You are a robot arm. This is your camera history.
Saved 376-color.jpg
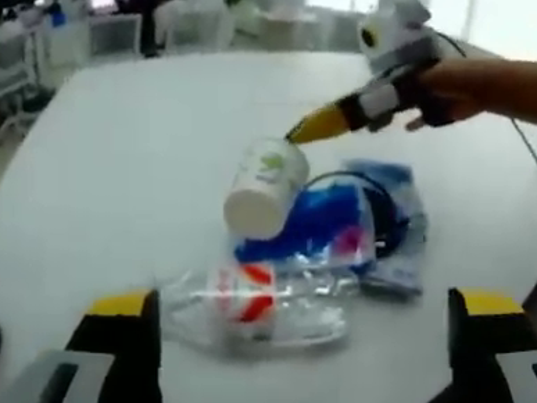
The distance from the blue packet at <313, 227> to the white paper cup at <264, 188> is 6.4cm.
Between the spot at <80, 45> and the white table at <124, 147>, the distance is 208.5cm.
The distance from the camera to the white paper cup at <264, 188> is 23.2cm.
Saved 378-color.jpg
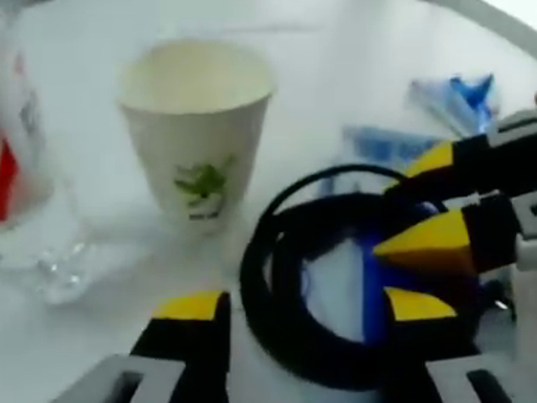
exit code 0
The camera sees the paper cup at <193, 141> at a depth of 9.9cm.
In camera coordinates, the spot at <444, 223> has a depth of 10.9cm.
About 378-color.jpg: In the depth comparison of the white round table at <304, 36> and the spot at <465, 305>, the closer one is the spot at <465, 305>.
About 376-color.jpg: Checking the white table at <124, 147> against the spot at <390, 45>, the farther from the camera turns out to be the white table at <124, 147>.
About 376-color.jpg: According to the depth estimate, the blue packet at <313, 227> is 26.6cm from the camera.
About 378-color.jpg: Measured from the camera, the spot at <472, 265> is 9.6cm away.
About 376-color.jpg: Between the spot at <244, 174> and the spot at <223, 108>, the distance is 38.0cm.
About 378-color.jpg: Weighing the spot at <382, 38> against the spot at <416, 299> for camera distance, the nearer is the spot at <416, 299>.
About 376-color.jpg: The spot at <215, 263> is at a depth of 27.9cm.
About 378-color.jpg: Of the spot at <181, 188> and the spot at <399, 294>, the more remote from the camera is the spot at <181, 188>.
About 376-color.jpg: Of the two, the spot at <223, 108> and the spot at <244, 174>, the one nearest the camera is the spot at <244, 174>.
